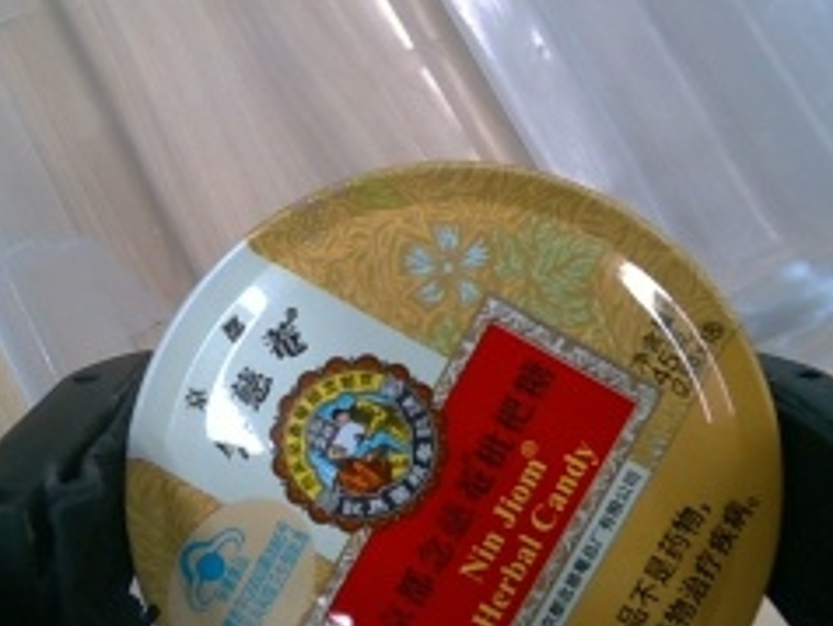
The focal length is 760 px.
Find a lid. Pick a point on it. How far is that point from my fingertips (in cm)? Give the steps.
Where the fingertips would meet: pixel (430, 383), depth ≈ 11.2 cm
Lid: pixel (456, 494), depth ≈ 7.4 cm
Ahead = object depth − fingertip depth = 7.4 − 11.2 = -3.8 cm
Right of the fingertips ≈ 0.0 cm
Down from the fingertips ≈ 0.9 cm
Total distance = √(ahead² + right² + down²) = √((-3.8)² + 0.0² + 0.9²) = 3.9 cm
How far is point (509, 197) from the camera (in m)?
0.073
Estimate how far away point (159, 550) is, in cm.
7.6
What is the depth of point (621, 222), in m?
0.073
